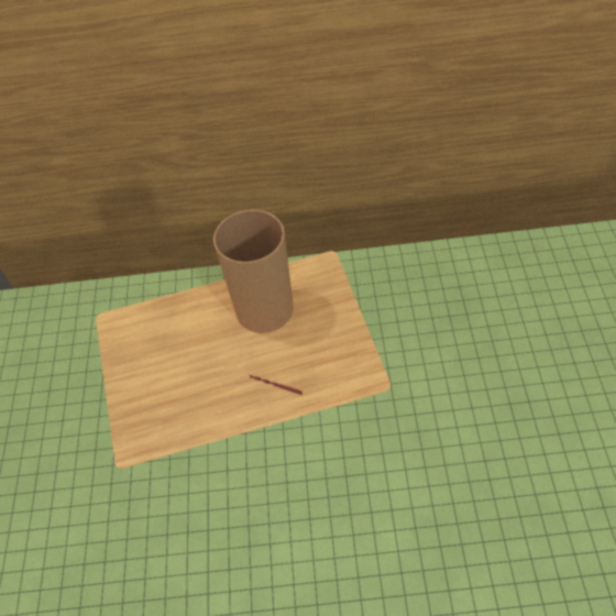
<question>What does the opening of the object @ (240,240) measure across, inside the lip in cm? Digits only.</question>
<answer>7</answer>
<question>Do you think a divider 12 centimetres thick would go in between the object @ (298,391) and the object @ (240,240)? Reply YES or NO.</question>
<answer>NO</answer>
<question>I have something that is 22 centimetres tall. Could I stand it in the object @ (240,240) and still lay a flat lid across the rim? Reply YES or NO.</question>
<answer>NO</answer>
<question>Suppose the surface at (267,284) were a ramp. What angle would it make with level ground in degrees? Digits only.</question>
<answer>89</answer>
